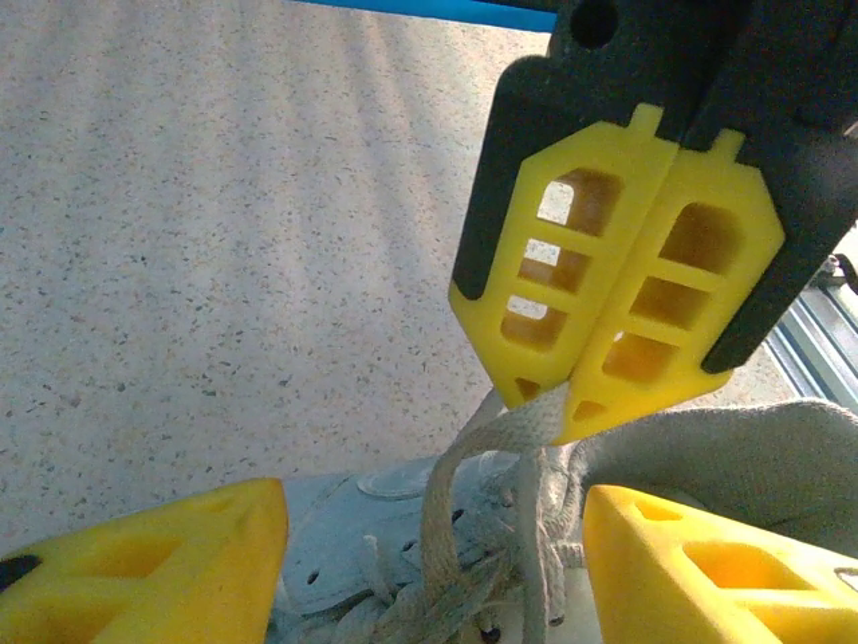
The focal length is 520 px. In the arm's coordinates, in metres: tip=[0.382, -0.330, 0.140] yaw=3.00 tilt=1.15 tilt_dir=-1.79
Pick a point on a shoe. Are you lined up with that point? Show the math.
Shoe: pixel (349, 535)
Going straight down, the gripper lands at: (419, 542)
Gap right in the picture ≈ -0.013 m
Gap up in the picture ≈ 0.009 m
Picture right, in the arm's axes = (cos(yaw), sin(yaw)) = (cos(3.00), sin(3.00)) = (-0.990, 0.141)
Picture up, in the arm's axes = (-sin(yaw), cos(yaw)) = (-0.141, -0.990)
Move = gap right · picture right + gap up · picture up = -0.013 · (-0.990, 0.141) + 0.009 · (-0.141, -0.990) = (0.012, -0.011) m
Target = tip + move = (0.382, -0.330) + (0.012, -0.011) = (0.394, -0.341) m
Distance to move = √(0.012² + (-0.011)²) = 0.016 m
Lined up (within 0.02 m)? 0.016 < 0.02, so yes
